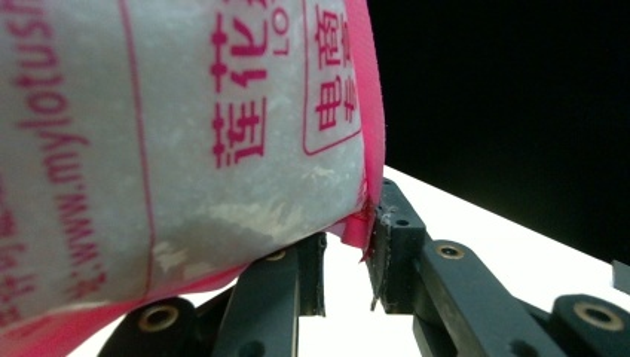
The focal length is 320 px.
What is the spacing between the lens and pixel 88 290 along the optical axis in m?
0.047

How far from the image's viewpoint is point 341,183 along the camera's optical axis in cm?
7.4

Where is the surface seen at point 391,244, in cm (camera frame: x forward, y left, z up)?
(7.6, -1.8, -1.6)

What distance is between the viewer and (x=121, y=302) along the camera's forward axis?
0.053 meters

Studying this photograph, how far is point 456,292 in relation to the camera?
2.39 inches

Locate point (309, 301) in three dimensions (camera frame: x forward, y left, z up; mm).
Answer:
(82, 1, -31)

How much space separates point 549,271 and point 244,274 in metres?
0.278

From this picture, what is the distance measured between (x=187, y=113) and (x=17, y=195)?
0.070ft

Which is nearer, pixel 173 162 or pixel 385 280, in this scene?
pixel 173 162

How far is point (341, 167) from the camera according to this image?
71mm

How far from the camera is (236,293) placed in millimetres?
60

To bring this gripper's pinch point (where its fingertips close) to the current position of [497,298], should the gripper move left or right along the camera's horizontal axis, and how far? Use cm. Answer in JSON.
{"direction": "right", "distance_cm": 2.4}

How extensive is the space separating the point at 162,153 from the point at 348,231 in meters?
0.056

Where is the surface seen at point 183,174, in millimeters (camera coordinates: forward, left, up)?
(48, 19, 1)

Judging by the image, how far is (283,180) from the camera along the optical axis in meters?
0.061

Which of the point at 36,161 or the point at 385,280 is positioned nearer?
the point at 36,161

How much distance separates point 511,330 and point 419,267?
2.6 centimetres

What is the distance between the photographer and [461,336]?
56mm

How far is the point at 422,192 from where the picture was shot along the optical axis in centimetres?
34.2

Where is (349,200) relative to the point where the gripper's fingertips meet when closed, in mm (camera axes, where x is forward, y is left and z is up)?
(-35, 1, 2)

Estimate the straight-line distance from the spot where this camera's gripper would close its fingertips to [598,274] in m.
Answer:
0.265

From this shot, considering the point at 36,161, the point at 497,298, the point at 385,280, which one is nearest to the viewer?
the point at 36,161

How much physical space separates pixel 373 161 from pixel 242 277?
0.137 ft

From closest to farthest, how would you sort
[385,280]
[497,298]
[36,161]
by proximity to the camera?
[36,161]
[497,298]
[385,280]

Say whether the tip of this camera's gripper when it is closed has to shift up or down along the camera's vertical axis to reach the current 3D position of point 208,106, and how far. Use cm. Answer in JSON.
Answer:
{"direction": "up", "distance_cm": 1.8}
